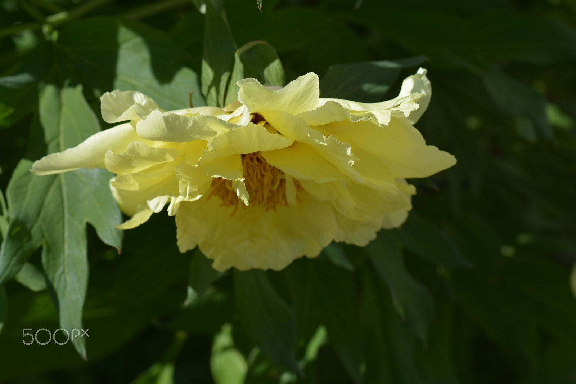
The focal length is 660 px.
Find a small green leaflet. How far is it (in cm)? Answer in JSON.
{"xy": [255, 67], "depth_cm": 26.4}
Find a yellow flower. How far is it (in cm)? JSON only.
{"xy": [262, 166], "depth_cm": 26.8}
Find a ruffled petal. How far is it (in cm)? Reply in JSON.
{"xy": [255, 233], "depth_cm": 28.1}
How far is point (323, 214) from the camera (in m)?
0.28
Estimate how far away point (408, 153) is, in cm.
25.2
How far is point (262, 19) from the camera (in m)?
0.34
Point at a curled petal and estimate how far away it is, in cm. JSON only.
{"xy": [88, 151], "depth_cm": 24.7}
